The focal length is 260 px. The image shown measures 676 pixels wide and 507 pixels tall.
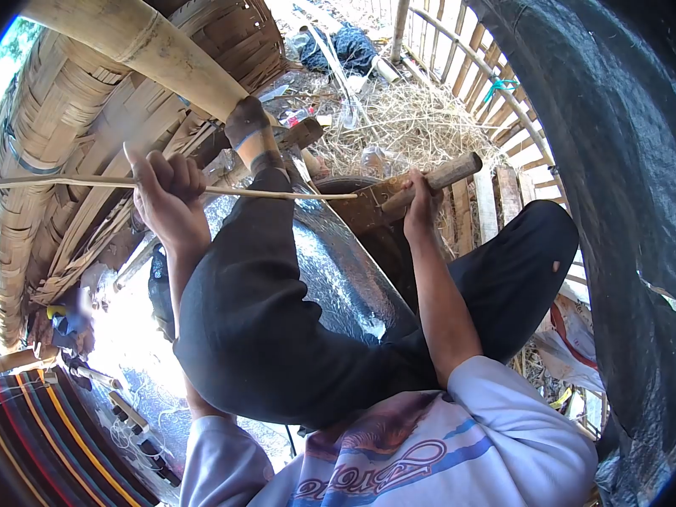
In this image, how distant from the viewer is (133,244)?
0.668m

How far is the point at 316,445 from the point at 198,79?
546mm

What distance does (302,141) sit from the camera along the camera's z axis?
1.868 ft

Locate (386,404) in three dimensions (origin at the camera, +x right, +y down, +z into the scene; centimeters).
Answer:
(6.6, 20.7, 30.8)

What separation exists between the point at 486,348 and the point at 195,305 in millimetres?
385

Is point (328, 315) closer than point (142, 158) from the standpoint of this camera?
No

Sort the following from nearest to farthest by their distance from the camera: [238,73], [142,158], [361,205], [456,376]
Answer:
[142,158] → [456,376] → [238,73] → [361,205]

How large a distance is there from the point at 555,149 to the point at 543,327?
638 millimetres

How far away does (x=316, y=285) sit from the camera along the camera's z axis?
56.6cm

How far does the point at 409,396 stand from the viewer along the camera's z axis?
325mm

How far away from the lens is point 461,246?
0.798m

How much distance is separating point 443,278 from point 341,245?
0.239 meters

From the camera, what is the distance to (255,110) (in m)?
0.427

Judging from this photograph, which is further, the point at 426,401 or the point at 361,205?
the point at 361,205

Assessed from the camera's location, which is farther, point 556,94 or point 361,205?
point 361,205

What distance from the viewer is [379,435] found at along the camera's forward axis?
0.827 feet

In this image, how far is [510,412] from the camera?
194 millimetres

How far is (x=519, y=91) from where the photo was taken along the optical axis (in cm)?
63.4

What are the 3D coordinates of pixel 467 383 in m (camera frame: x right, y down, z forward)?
(0.168, 0.171, 0.277)

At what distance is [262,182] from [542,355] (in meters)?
1.396

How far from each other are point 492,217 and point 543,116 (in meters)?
0.390

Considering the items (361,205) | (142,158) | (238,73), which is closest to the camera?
(142,158)

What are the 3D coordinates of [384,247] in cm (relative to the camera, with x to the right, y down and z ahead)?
(14.4, -1.9, 79.8)
